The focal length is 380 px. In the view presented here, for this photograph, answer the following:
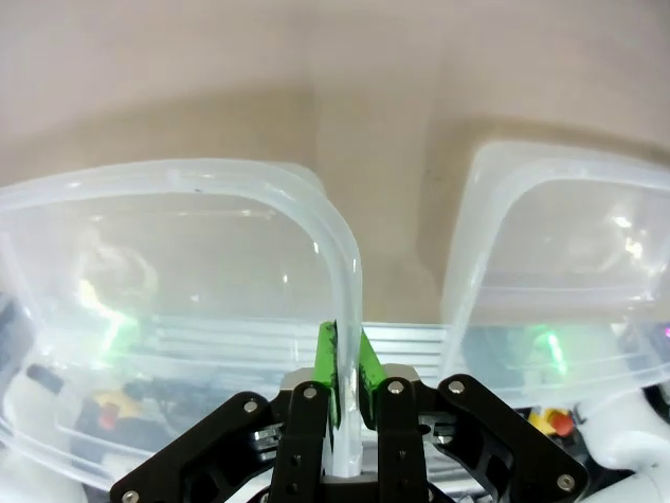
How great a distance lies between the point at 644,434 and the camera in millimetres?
339

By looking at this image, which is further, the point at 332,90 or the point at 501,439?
the point at 332,90

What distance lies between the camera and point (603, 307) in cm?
35.3

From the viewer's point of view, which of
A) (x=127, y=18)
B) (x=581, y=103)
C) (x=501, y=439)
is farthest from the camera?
(x=581, y=103)

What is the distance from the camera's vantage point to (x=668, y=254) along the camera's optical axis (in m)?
0.312

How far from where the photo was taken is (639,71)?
8.46 inches

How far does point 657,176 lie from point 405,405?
34.6cm

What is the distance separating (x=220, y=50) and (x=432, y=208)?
0.640 ft

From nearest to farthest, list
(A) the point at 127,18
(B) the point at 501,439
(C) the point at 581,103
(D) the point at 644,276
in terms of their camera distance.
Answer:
(B) the point at 501,439 < (A) the point at 127,18 < (C) the point at 581,103 < (D) the point at 644,276

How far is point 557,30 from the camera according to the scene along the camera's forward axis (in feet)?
0.686

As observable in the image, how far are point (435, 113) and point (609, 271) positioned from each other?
25.2 centimetres

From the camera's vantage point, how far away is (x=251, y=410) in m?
0.103

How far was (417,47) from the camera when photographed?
0.226m

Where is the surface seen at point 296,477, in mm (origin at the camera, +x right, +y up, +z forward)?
(-9, -52, 78)

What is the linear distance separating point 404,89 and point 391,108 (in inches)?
0.65

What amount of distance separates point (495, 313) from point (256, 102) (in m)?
0.290

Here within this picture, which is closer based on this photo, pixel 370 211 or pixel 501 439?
pixel 501 439

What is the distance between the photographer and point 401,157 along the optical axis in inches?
10.63

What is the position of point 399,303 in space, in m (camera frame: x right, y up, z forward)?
(0.059, -0.047, 0.347)

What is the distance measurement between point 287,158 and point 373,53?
9.6 cm

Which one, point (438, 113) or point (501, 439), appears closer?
point (501, 439)

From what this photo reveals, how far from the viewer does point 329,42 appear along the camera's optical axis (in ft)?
0.742

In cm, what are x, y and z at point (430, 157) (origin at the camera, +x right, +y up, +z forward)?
(6.9, 6.9, 27.0)
